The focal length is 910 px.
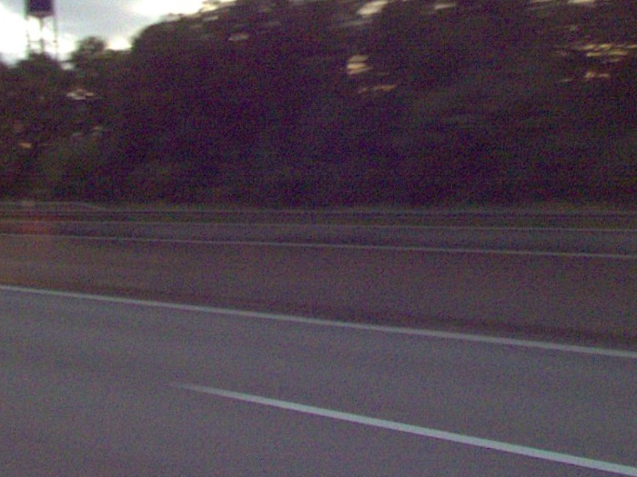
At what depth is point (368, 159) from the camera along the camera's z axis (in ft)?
141

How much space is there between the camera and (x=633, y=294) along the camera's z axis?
920 cm

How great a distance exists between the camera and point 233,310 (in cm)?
1232

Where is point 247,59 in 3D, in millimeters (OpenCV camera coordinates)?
(-4152, -10140, 52239)

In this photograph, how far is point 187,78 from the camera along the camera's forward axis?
51.1m

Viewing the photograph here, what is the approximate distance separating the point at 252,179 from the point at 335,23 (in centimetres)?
978

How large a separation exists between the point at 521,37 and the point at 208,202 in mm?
18860

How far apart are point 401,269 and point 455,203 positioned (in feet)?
91.0

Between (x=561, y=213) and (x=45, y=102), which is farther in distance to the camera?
(x=45, y=102)

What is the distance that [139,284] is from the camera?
1407cm

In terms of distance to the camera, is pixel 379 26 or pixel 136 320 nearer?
pixel 136 320

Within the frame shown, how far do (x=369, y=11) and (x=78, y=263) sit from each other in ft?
104

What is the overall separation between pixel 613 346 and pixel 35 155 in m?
61.6

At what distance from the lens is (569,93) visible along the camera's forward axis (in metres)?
39.9

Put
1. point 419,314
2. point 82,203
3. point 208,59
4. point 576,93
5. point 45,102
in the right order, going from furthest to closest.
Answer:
point 45,102
point 82,203
point 208,59
point 576,93
point 419,314

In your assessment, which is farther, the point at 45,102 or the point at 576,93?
the point at 45,102

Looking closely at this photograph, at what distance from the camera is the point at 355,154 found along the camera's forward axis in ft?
151

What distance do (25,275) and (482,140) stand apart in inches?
986

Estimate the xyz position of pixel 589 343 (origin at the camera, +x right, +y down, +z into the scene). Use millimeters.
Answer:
(2681, 1016, 9167)

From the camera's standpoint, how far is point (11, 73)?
209 ft

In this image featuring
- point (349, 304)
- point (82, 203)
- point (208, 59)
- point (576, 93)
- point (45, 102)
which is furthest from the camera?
point (45, 102)

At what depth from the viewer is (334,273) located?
11.7 meters

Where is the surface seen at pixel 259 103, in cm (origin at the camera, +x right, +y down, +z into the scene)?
(-356, -797, 5442)
